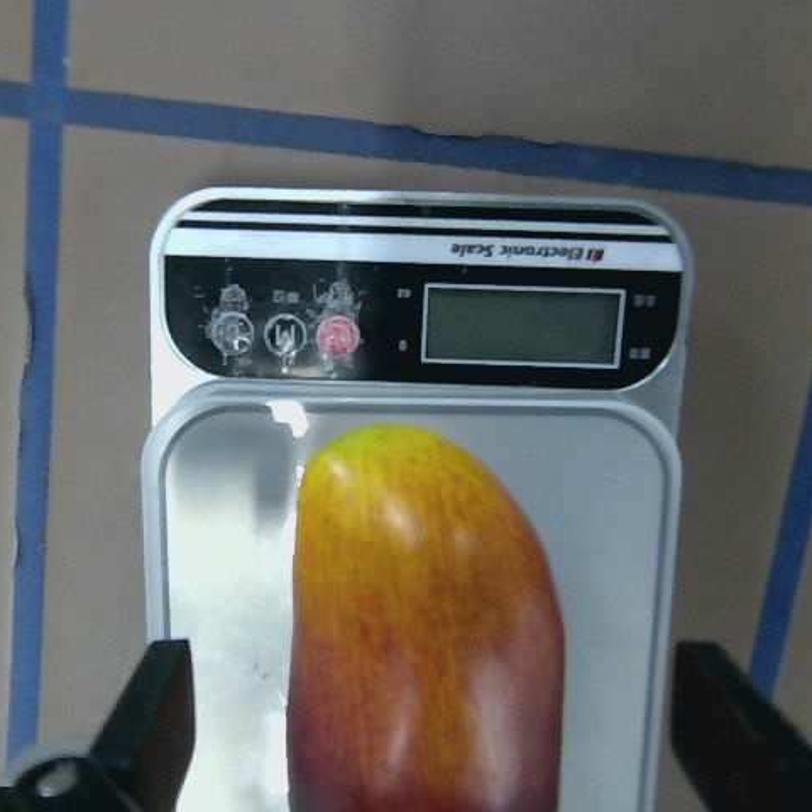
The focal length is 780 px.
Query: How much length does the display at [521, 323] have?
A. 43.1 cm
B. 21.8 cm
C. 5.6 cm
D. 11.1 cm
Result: C
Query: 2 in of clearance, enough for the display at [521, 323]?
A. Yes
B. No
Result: A
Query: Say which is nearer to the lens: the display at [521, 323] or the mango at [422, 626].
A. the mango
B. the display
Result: A
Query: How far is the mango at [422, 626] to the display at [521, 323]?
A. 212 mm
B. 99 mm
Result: B
